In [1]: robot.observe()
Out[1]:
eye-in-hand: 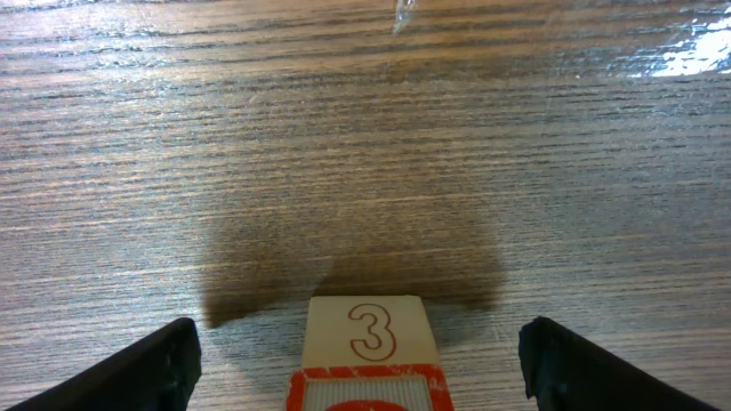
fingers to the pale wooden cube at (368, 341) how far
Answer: Approximately 1.3 cm.
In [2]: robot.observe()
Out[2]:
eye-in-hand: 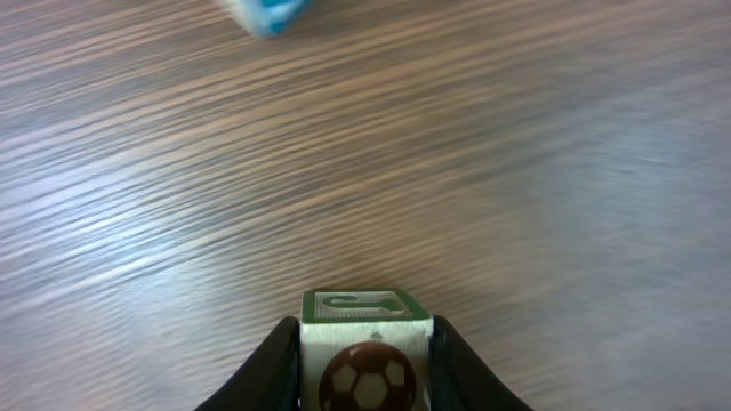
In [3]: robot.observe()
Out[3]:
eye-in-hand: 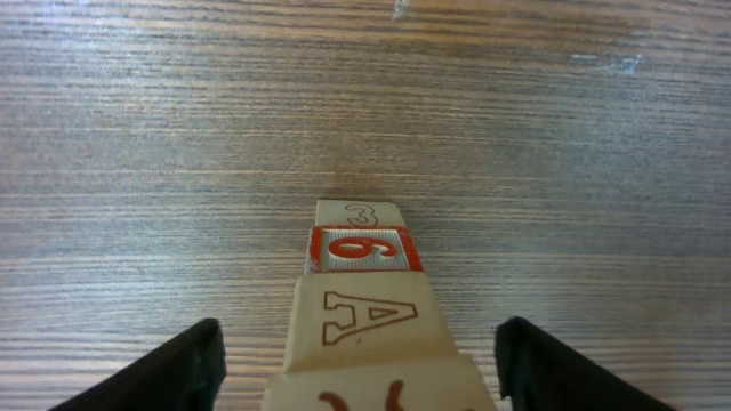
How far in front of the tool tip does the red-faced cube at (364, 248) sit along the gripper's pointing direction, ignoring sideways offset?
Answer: 1.2 cm from the fingertips.
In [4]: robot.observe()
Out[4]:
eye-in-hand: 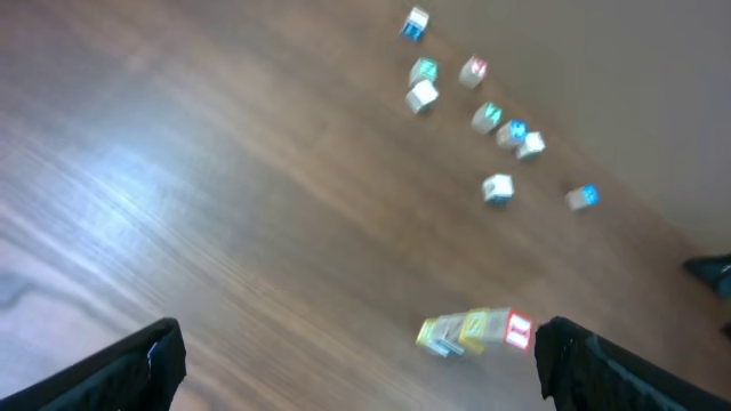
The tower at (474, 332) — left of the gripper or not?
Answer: no
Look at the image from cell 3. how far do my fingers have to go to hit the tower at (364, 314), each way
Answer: You'd move 0.1 cm right, 2.2 cm up and 1.5 cm back.
